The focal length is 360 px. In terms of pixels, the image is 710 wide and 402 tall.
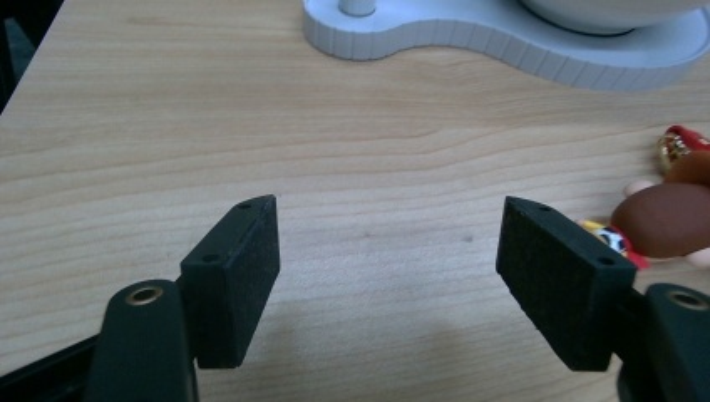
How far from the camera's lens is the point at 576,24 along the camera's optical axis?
0.192 metres

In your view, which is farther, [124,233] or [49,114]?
[49,114]

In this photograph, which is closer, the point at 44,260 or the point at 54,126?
the point at 44,260

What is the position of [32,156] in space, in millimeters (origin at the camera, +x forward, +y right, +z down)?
(142, -127, -18)

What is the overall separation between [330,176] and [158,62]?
0.110 meters

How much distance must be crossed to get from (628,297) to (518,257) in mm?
25

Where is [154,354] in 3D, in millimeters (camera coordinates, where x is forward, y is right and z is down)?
(50, -28, 21)

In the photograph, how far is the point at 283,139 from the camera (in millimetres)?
158

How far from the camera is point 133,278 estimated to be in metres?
0.119

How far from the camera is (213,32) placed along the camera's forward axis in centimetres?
19.6

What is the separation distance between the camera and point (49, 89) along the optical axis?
163 millimetres

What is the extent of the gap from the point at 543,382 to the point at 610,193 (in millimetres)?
91

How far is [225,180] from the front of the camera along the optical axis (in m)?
0.143

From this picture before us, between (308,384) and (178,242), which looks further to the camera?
(178,242)

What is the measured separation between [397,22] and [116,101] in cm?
14.1

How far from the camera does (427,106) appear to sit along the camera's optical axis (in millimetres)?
177

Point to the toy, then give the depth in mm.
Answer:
(670,213), 122 mm

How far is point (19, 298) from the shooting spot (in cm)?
11.2
